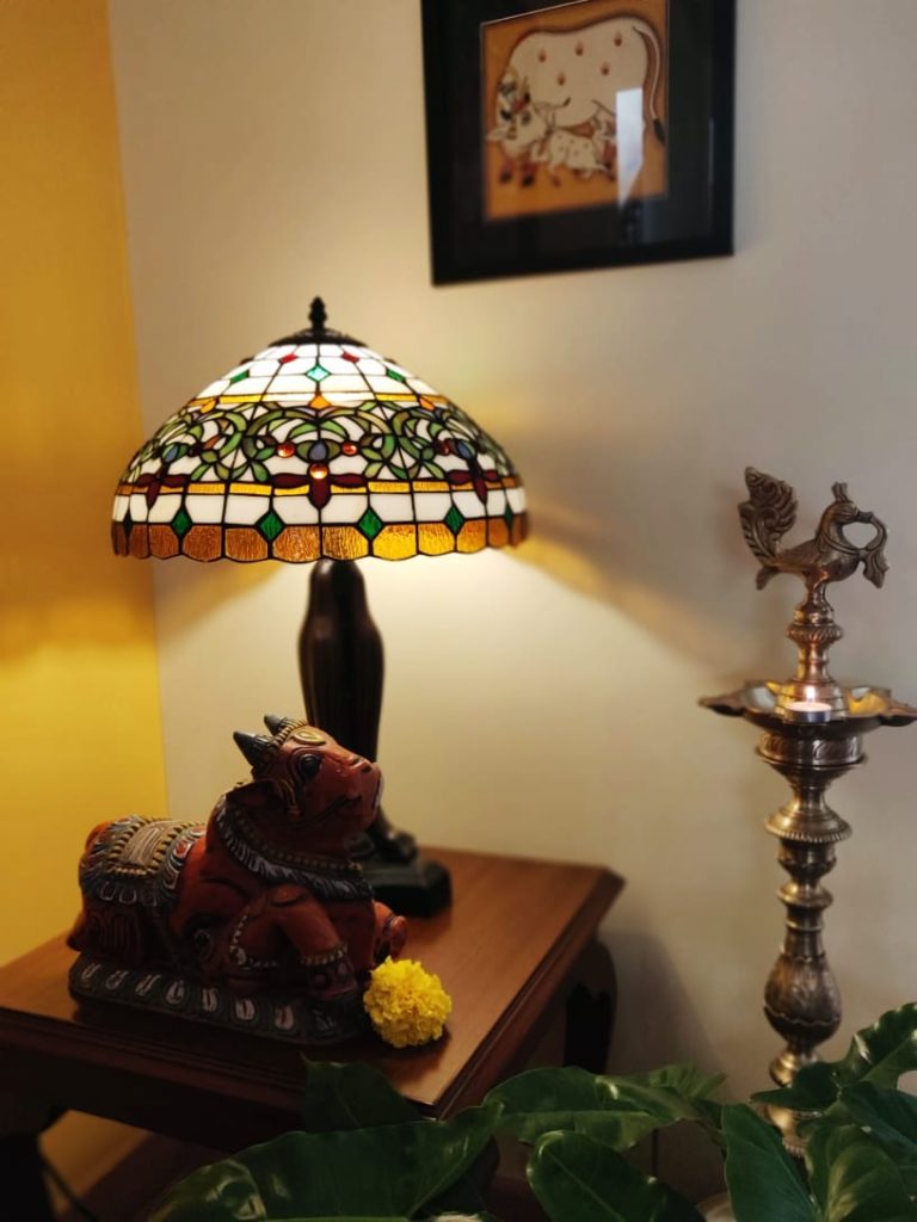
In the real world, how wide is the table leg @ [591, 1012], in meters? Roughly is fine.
I'd estimate 0.05m.
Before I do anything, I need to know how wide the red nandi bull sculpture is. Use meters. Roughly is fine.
Close to 0.29m.
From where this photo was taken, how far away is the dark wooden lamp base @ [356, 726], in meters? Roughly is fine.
1.27m.
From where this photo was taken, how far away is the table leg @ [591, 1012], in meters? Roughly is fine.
1.41m.
